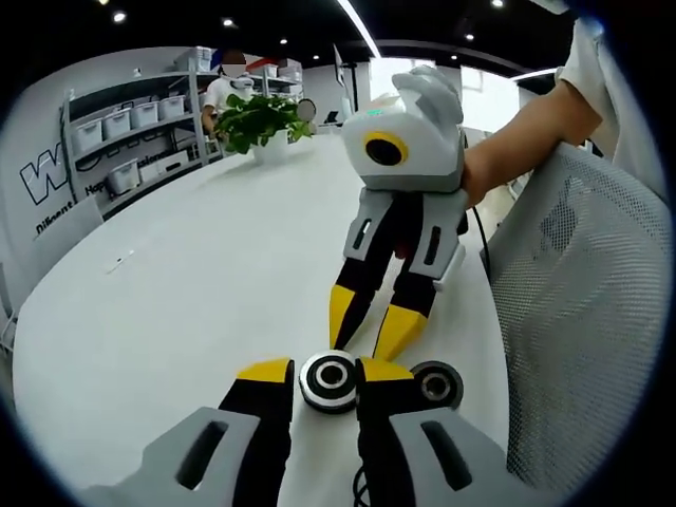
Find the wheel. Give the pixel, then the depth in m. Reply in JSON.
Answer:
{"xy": [330, 380], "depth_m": 0.124}

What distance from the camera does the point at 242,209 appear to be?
16.15 inches

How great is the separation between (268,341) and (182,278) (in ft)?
0.55

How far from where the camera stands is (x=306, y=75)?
401.5 cm

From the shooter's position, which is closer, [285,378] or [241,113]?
[285,378]

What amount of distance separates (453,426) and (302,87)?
511.1 cm

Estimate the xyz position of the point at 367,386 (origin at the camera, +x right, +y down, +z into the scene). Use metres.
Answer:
(0.013, 0.051, 0.079)

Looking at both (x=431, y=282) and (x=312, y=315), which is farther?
(x=312, y=315)

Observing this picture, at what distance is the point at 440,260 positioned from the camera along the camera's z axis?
0.13m

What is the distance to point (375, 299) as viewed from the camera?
20.4cm

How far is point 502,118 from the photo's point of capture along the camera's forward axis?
11.070ft

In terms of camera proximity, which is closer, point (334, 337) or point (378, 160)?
point (378, 160)

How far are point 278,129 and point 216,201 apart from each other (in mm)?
394

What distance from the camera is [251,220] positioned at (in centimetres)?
36.3

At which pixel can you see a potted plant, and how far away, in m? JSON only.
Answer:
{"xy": [259, 120], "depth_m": 0.637}

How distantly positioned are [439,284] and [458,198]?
6.0 cm

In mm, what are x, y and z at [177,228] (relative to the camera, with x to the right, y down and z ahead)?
(-321, -61, 376)

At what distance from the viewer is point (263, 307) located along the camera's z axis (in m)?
0.20

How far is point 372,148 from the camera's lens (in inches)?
4.89
